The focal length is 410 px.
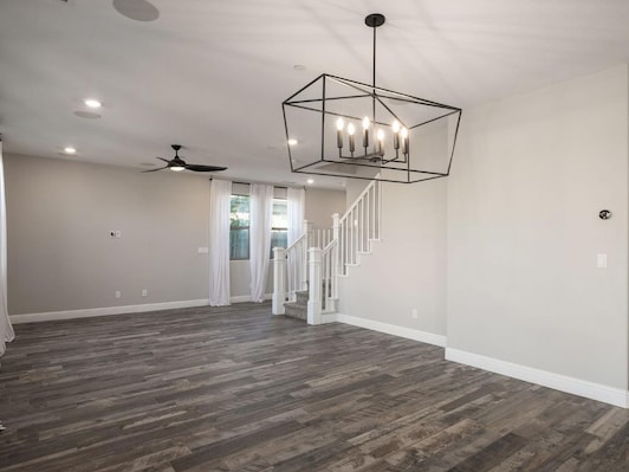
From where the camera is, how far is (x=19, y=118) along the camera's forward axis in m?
5.14

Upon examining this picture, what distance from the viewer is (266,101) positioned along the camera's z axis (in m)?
4.46

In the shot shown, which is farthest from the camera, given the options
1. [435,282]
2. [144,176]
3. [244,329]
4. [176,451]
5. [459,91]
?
[144,176]

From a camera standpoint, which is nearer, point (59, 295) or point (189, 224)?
point (59, 295)

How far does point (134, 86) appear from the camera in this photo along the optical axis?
13.4 feet

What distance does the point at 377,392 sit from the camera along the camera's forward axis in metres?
3.82

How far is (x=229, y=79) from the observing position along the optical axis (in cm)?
392

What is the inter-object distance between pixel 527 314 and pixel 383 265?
2.48 m

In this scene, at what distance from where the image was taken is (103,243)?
793cm

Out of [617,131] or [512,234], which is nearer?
[617,131]

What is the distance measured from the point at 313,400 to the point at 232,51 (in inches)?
121

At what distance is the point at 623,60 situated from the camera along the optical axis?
3.42 meters

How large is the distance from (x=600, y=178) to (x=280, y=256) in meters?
5.50

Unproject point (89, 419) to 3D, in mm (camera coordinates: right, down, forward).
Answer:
(-1802, 1467, 3290)

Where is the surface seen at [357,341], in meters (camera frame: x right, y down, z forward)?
(0.62, 1.50, 5.76)

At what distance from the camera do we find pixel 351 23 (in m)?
2.87

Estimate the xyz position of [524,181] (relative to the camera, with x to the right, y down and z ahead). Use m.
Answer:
(2.18, -0.57, 4.17)

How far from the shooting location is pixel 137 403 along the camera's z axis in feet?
11.8

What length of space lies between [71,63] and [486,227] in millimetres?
4374

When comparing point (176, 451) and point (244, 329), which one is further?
point (244, 329)

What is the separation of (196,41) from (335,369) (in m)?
3.47

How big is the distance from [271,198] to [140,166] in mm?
3015

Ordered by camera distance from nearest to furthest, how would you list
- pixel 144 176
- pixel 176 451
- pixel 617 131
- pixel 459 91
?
pixel 176 451 < pixel 617 131 < pixel 459 91 < pixel 144 176
